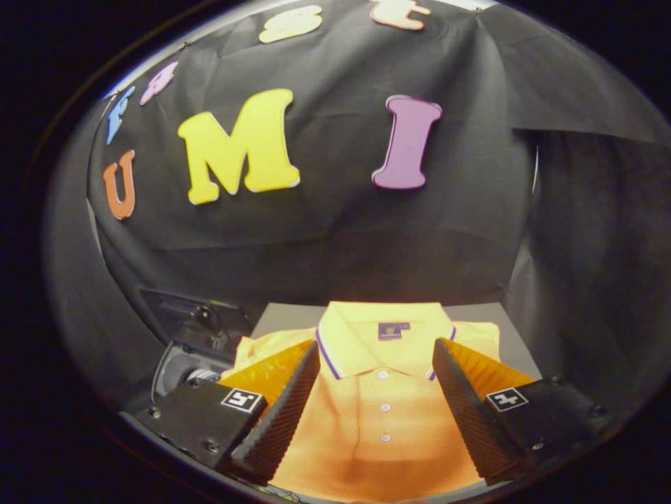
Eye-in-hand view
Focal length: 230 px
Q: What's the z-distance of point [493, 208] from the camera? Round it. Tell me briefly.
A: 47 cm from the camera.
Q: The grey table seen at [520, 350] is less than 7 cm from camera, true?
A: No.
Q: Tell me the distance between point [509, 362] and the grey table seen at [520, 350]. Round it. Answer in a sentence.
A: My estimate is 3 cm.
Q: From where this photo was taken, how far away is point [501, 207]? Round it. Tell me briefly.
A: About 45 cm.
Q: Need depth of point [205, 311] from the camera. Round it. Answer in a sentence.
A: Point [205, 311] sits about 37 cm away.
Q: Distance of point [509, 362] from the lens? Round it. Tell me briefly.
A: 16 cm or so.
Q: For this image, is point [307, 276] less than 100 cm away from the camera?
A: Yes.
